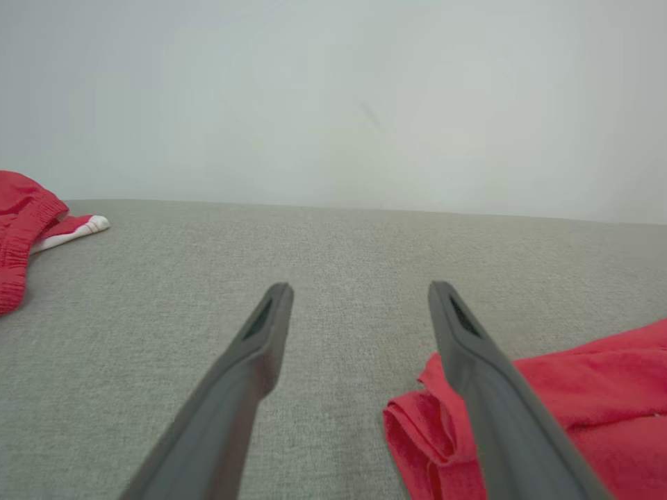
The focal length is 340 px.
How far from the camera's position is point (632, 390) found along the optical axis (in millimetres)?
179

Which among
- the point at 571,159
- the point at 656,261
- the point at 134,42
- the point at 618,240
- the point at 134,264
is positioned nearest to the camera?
the point at 134,264

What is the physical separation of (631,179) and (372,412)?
2.457 feet

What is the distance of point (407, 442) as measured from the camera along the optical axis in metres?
0.157

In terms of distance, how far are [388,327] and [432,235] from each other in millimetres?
155

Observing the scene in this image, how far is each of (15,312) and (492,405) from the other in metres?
0.285

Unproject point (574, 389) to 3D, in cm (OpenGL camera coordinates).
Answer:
(12.9, -7.5, -16.9)

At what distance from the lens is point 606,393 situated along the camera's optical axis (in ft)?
0.561

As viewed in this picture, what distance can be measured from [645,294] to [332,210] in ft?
1.037

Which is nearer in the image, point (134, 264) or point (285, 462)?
point (285, 462)

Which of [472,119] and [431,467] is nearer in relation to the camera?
[431,467]

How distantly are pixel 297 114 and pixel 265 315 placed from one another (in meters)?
0.476

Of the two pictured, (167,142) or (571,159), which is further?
(571,159)

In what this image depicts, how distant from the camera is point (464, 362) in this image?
7.7cm

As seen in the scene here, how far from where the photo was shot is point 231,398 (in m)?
0.068

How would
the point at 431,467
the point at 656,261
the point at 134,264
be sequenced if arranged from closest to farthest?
the point at 431,467 < the point at 134,264 < the point at 656,261

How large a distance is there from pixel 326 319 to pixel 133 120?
1.483 feet

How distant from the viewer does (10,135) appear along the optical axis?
0.493 metres

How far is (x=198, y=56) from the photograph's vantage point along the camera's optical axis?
466 mm

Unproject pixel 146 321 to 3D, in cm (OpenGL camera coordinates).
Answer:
(-11.8, -4.6, -21.9)

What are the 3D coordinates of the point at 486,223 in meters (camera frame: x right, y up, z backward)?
(0.181, 0.032, -0.397)

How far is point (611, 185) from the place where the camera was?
24.49 inches

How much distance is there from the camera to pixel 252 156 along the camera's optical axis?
1.765ft
